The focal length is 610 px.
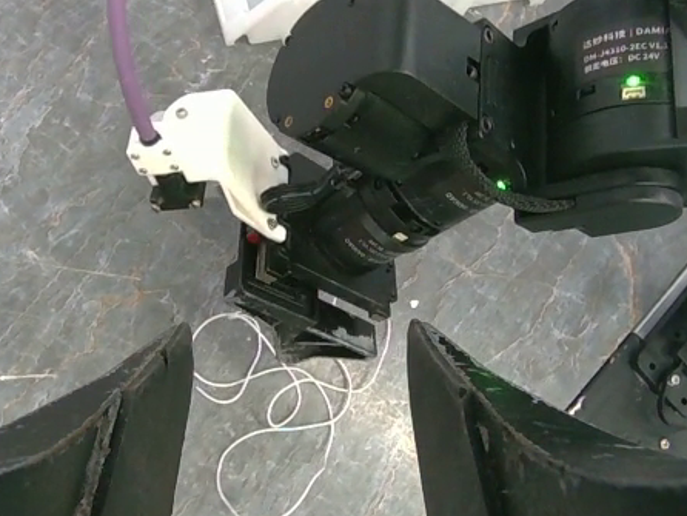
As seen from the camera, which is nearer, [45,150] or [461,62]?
[461,62]

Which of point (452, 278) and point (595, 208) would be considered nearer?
point (595, 208)

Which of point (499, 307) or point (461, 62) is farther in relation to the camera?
point (499, 307)

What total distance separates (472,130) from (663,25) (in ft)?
0.23

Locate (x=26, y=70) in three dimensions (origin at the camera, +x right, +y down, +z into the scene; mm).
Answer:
(-246, -146, 452)

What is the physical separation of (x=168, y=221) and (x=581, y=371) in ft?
1.19

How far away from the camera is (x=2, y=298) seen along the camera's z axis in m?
0.41

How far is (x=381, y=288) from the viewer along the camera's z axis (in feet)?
1.09

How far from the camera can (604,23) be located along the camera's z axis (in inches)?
8.45

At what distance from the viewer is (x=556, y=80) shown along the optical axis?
0.750 ft

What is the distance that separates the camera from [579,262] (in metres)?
0.54

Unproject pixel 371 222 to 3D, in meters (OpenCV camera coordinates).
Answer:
(0.013, -0.017, 0.287)

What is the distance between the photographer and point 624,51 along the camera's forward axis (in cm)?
20.9

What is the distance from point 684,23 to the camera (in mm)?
205

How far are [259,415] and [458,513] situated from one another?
0.36 meters

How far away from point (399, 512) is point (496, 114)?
13.15 inches

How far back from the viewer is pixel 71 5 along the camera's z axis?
1.550ft
